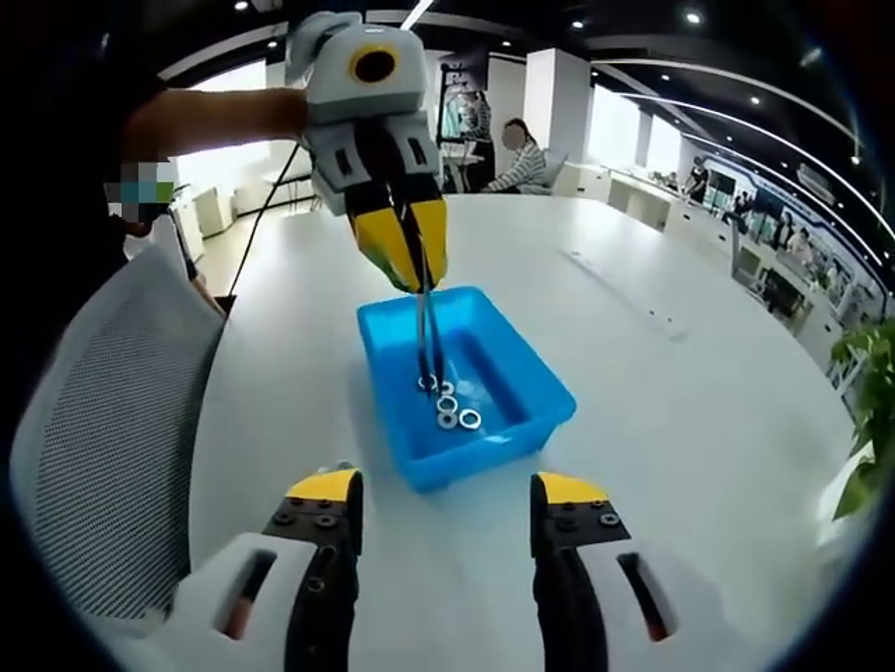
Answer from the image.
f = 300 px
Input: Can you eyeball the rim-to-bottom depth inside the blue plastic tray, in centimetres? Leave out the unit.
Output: 5.1
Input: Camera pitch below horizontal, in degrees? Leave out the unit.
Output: 39
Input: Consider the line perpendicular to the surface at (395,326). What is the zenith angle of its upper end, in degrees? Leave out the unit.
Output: 84
